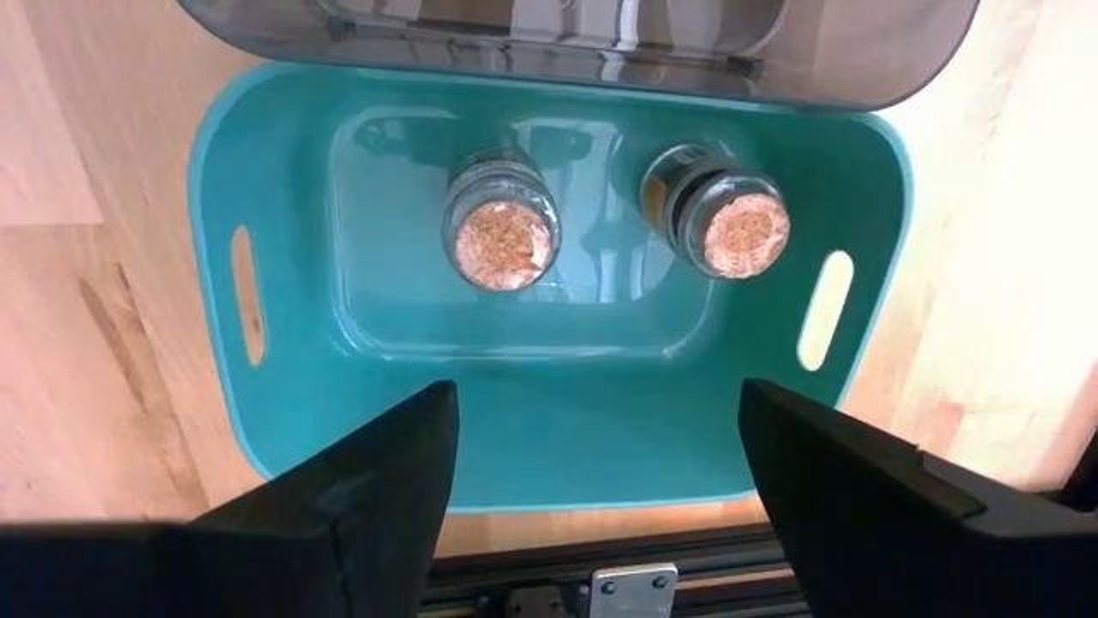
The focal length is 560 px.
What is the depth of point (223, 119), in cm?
13.4
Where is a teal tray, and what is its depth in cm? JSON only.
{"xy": [277, 431], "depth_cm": 18.7}
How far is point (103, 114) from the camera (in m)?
0.200
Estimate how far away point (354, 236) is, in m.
0.228
